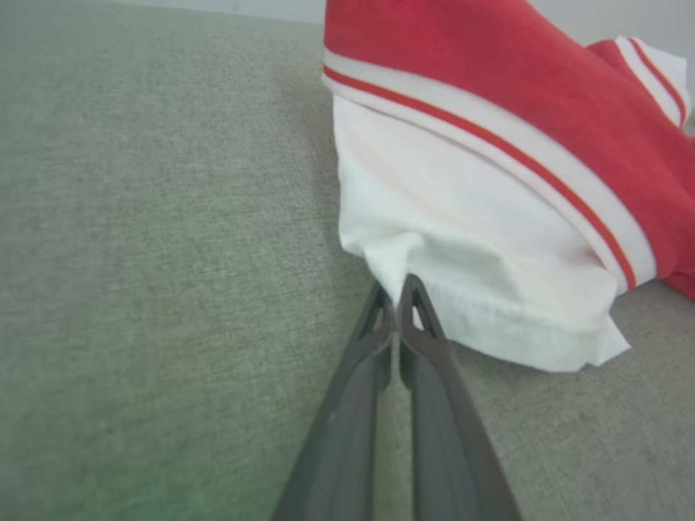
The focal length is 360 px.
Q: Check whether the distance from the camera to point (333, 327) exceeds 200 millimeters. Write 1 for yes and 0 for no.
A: 0
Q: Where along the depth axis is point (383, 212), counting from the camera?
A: 11 centimeters, roughly.
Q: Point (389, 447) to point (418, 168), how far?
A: roughly 9 centimeters
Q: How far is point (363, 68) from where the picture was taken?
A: Roughly 13 centimeters from the viewpoint.
